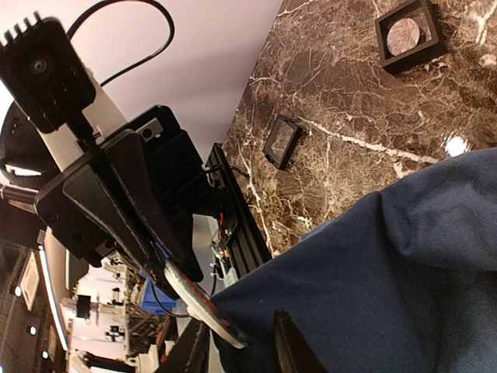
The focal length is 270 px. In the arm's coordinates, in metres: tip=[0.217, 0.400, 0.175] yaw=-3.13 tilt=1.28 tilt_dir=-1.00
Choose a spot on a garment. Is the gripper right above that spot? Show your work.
Garment: pixel (387, 289)
Spot straight below the gripper: (393, 306)
Error right in the image ≈ -0.001 m
Error up in the image ≈ 0.012 m
Image right, in the arm's axes = (cos(yaw), sin(yaw)) = (cos(-3.13), sin(-3.13)) = (-1.000, -0.012)
Image up, in the arm's axes = (-sin(yaw), cos(yaw)) = (0.012, -1.000)
Move = error right × image right + error up × image up = -0.001 × (-1.000, -0.012) + 0.012 × (0.012, -1.000) = (0.001, -0.012) m
New position = tip + move = (0.217, 0.400) + (0.001, -0.012) = (0.218, 0.388) m
Length of the move = √(0.001² + (-0.012)²) = 0.012 m
Lined up (within 0.02 m)? 0.012 < 0.02, so yes
